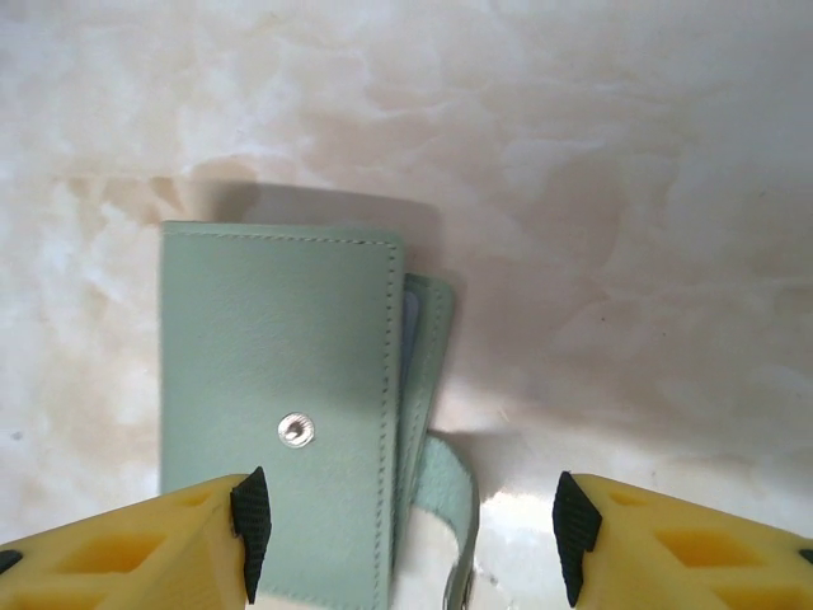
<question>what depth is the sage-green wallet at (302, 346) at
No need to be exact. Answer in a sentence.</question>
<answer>That's 5 in.</answer>
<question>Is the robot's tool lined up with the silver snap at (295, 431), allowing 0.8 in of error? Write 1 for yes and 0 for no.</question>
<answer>0</answer>
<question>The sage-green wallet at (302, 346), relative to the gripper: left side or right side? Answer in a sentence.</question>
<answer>I'd say left.</answer>
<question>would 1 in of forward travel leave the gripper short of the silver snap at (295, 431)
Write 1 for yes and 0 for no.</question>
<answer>1</answer>
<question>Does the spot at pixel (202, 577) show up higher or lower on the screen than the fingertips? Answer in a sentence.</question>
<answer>The spot at pixel (202, 577) is lower in the 2D image.</answer>
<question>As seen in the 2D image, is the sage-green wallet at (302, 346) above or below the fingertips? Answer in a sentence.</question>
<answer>The sage-green wallet at (302, 346) appears above the fingertips in the 2D image.</answer>
